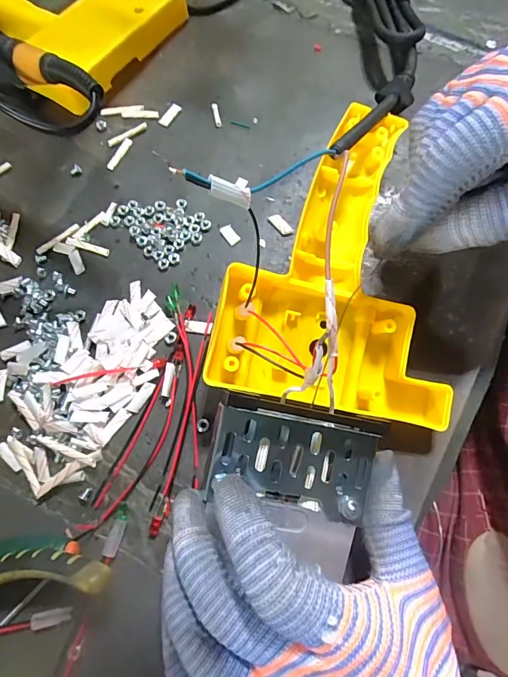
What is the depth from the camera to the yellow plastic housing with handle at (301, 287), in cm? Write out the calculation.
Edges: (388, 115), (388, 422)
Actual span parallel to the image plane ~ 16.5 cm
Apparent span = 422 - 115 = 307 px
Focal length ~ 410 px
Depth = focal length * actual span / apparent span = 410 * 16.5 / 307 = 22.0 cm
